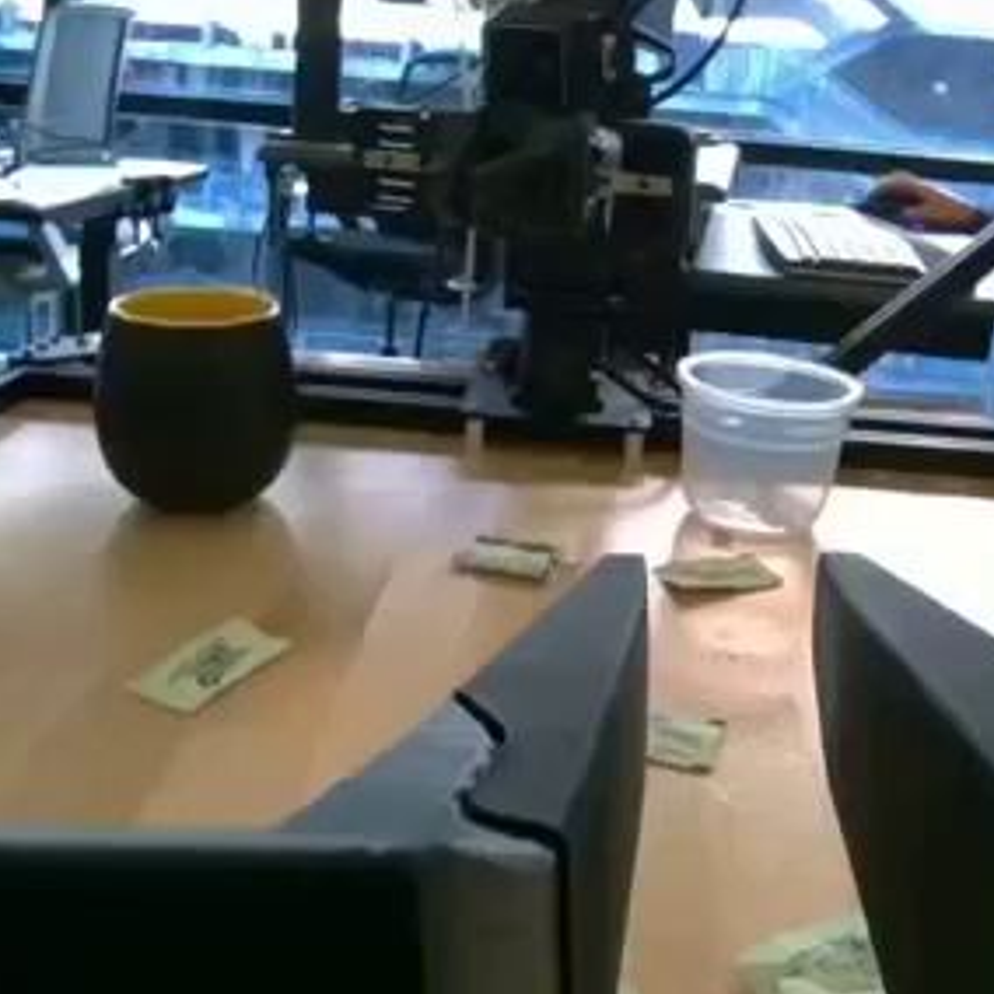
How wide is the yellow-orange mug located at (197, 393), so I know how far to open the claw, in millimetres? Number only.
98

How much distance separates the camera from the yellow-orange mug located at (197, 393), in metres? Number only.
0.573

